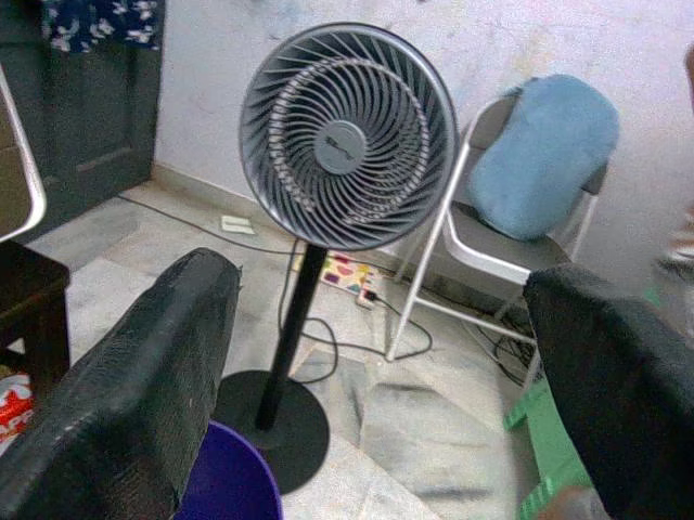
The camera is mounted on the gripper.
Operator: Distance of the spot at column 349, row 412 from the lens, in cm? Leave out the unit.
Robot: 101.8
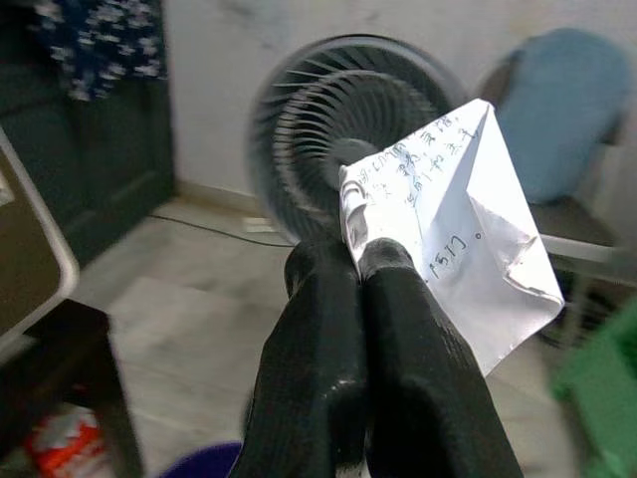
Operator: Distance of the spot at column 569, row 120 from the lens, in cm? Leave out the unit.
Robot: 101.8
